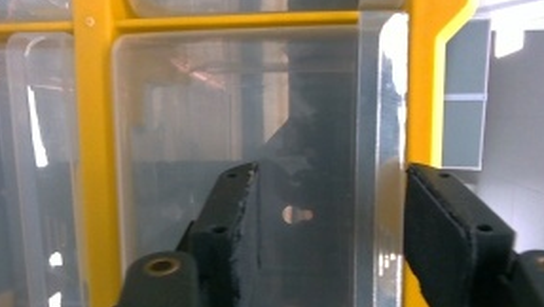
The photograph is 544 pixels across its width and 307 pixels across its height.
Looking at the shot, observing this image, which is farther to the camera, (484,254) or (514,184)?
(514,184)

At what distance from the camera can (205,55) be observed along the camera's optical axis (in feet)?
0.400

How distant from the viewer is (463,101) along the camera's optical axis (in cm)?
177.6

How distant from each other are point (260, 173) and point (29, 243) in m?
0.073

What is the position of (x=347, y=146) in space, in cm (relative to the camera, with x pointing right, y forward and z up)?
(2.2, 11.6, 0.2)

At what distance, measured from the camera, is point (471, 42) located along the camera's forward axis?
1.762 m

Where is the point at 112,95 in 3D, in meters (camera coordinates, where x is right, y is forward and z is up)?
(-0.047, 0.125, 0.017)

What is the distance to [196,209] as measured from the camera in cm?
12.1

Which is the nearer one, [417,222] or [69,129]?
[417,222]

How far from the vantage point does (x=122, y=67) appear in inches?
4.93

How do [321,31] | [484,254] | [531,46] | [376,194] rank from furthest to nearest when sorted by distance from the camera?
[531,46] → [321,31] → [376,194] → [484,254]

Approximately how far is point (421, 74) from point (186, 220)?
0.077 metres

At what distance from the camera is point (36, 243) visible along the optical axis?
0.405 feet

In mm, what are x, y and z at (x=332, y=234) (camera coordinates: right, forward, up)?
(18, 119, -24)

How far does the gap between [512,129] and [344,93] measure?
2.457 meters

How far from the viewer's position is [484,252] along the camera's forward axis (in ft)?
0.222

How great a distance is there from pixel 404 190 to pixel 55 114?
0.101 meters

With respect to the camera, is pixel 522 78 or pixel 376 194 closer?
pixel 376 194

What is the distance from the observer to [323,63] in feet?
0.381

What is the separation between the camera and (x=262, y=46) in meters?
0.119

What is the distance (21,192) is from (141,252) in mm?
38

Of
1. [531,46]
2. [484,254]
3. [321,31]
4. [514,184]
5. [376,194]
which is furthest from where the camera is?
[514,184]

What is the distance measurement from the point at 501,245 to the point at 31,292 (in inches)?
4.96
